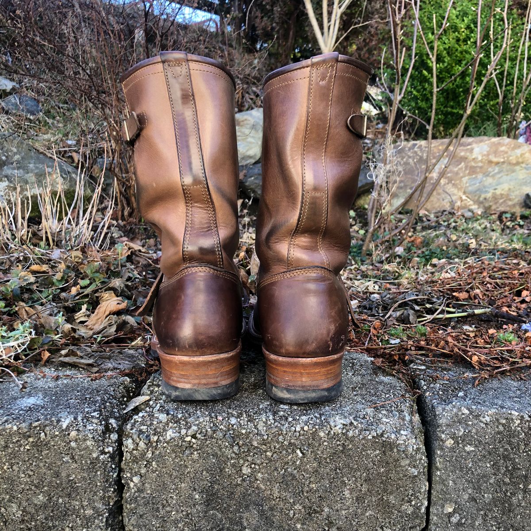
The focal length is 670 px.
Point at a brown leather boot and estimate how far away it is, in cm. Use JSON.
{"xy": [308, 223], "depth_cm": 60.2}
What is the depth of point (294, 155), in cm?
59.7
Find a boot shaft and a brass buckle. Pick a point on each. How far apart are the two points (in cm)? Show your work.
Boot shaft: at (186, 156), depth: about 58.5 cm
Brass buckle: at (126, 127), depth: about 61.4 cm
Gap in the image plane: about 6.6 cm
Depth gap = 61.4 - 58.5 = 2.9 cm
Distance = sqrt(gap in the image plane^2 + depth gap^2) = sqrt(6.6^2 + 2.9^2) = 7.2 cm
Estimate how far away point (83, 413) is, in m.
0.561
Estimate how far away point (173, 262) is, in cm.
60.4
